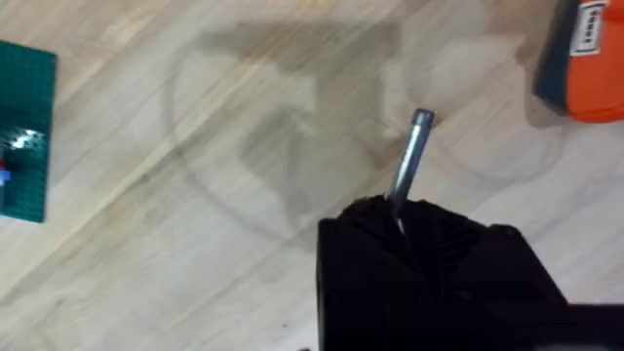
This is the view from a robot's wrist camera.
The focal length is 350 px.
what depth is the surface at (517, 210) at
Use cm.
34.5 cm
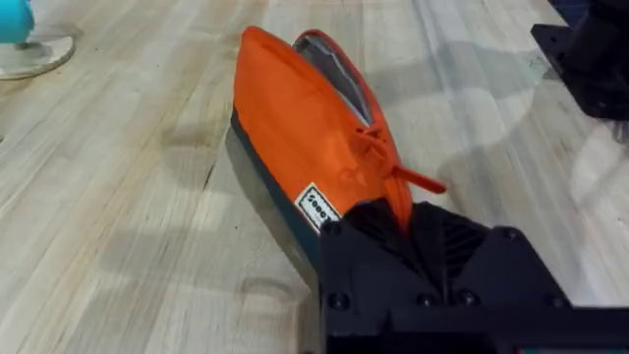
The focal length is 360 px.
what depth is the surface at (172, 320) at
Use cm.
22.5 cm
